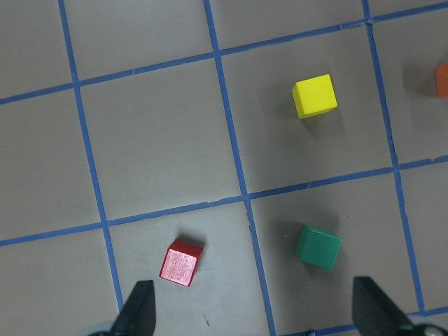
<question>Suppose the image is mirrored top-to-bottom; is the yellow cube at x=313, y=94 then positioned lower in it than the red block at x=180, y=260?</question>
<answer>Yes</answer>
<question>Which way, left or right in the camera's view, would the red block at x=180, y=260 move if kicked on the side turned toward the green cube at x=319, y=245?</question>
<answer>Left</answer>
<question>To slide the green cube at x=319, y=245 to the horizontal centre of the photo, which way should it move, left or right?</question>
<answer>Left</answer>
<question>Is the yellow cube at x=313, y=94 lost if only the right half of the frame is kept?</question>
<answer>No</answer>
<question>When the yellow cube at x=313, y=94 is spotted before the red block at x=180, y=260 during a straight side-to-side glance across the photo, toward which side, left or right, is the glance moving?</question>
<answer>Left</answer>
